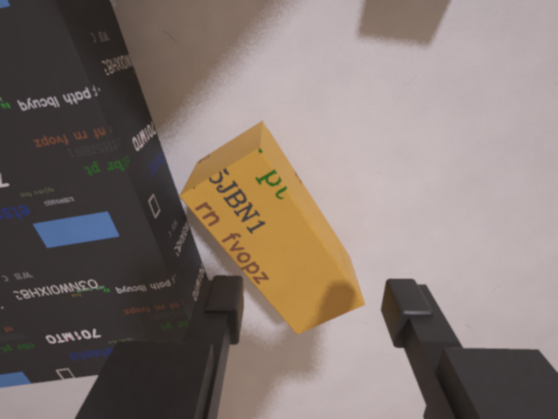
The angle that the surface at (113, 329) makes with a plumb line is 90 degrees.
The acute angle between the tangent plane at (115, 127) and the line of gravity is 0 degrees.
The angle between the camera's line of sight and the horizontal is 61 degrees.
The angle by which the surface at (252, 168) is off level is 0 degrees.
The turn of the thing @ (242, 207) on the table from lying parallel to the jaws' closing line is 58 degrees.
